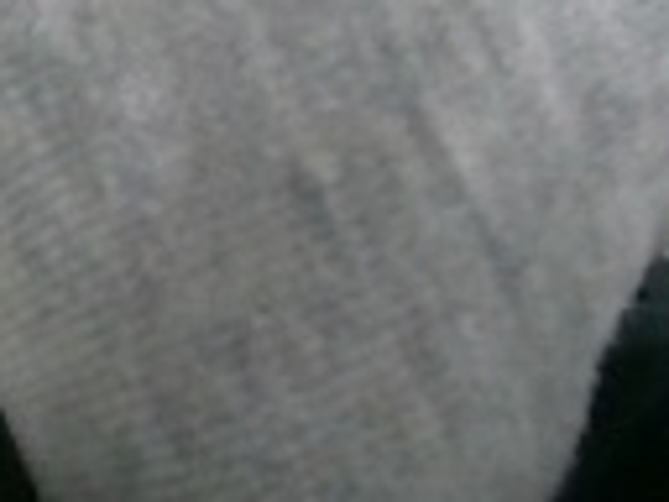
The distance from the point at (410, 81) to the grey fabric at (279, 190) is 0.01 m.
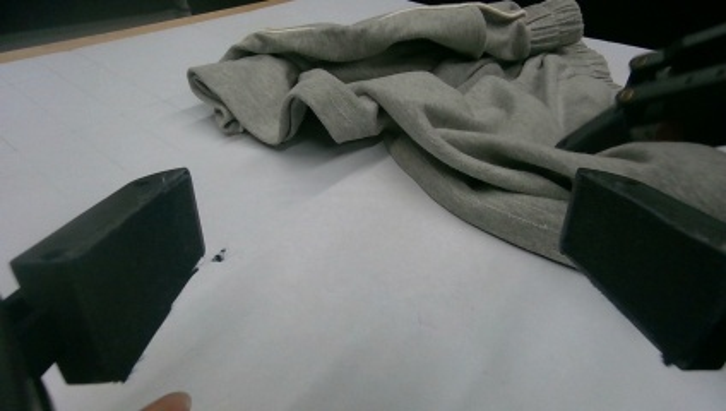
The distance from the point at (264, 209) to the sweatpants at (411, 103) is 0.09 m.
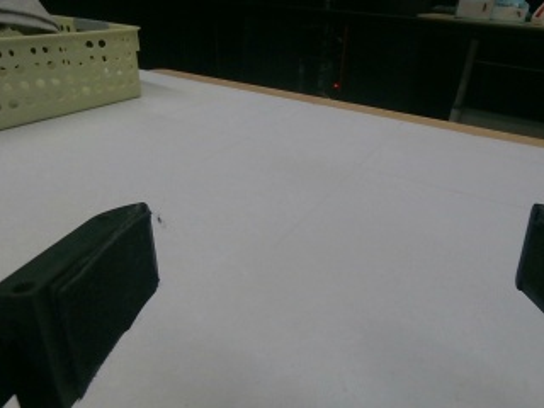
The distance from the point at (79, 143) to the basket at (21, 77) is 0.10 m.
